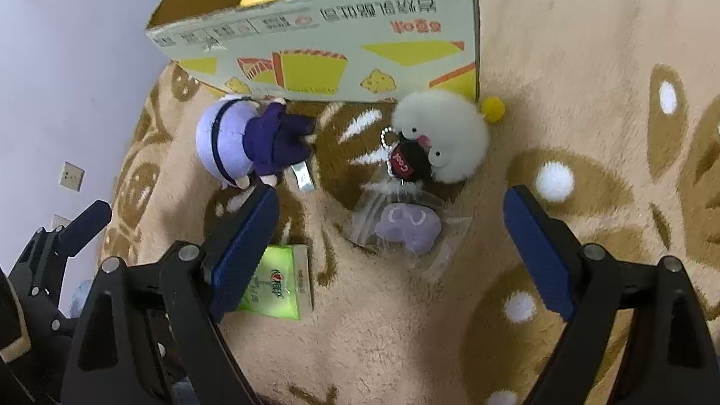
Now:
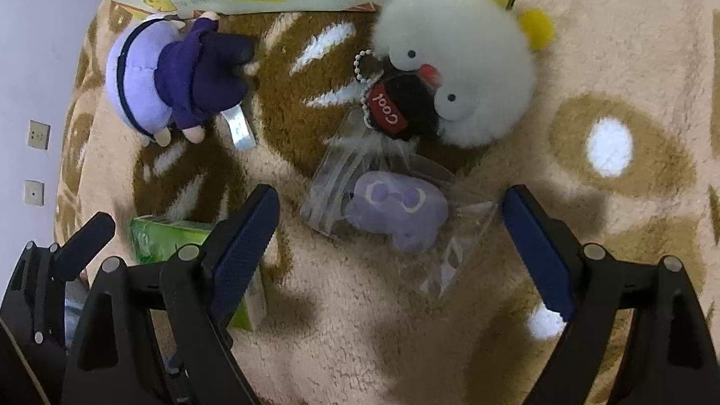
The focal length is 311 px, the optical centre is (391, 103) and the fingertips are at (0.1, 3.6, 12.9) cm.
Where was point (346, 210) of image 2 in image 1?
[375, 228]
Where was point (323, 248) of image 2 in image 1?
[358, 257]
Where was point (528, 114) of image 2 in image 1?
[487, 163]
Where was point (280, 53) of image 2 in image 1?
[331, 129]
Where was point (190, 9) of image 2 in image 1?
[262, 93]
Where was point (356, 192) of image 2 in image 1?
[382, 216]
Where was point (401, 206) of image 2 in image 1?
[410, 221]
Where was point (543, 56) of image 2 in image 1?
[499, 125]
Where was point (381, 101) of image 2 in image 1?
[397, 158]
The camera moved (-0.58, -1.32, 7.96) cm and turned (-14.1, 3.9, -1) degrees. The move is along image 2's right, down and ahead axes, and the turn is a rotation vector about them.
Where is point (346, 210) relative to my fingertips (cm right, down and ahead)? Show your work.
In image 1: (375, 228)
Lens distortion: small
Without the rotation = (375, 228) rotated by (14.1, -3.9, 1) degrees = (354, 146)
Shift in y = 146 − 210 = -64 px
Pixels from centre = 146 − 103 = 43 px
Depth = (focal length × move down − pixels from centre × move ahead) ÷ shift = (311 × (-1.32) − 43 × 7.96) ÷ (-64) = (-410.52 − 342.28) ÷ (-64) = -752.8 ÷ (-64) = 11.8 cm
Right of the camera ≈ -1.8 cm
Down from the camera ≈ 4.2 cm
Offset = (right, down, depth) − fingertips = (-1.8, 4.2, 11.8) − (0.1, 3.6, 12.9) = (-1.9, 0.6, -1.1) cm
Between the fingers? yes
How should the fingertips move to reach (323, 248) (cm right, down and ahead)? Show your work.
In image 1: (358, 257)
Lens distortion: large, but it mostly cancels out here
Without the rotation = (358, 257) rotated by (14.1, -3.9, 1) degrees = (338, 171)
Shift in y = 171 − 248 = -77 px
Pixels from centre = 171 − 103 = 68 px
Depth = (focal length × move down − pixels from centre × move ahead) ÷ shift = (311 × (-1.32) − 68 × 7.96) ÷ (-77) = (-410.52 − 541.28) ÷ (-77) = -951.8 ÷ (-77) = 12.4 cm
Right of the camera ≈ -3.0 cm
Down from the camera ≈ 6.4 cm
Offset = (right, down, depth) − fingertips = (-3.0, 6.4, 12.4) − (0.1, 3.6, 12.9) = (-3.1, 2.8, -0.5) cm
Between the fingers? no
